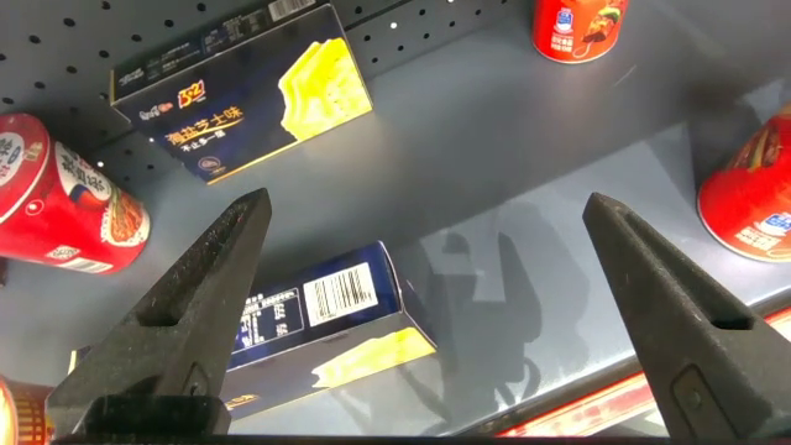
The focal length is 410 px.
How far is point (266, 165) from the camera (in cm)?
34.7
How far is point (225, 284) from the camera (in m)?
0.090
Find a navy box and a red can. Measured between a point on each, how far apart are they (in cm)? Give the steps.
Navy box: at (251, 85), depth ≈ 28.6 cm
Red can: at (577, 24), depth ≈ 28.7 cm
Gap in the image plane ≈ 23.6 cm
Depth gap = 28.7 − 28.6 = 0.1 cm
Straight-line distance = √(gap in the image plane² + depth gap²) = √(23.6² + 0.1²) = 23.6 cm
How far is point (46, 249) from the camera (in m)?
0.268
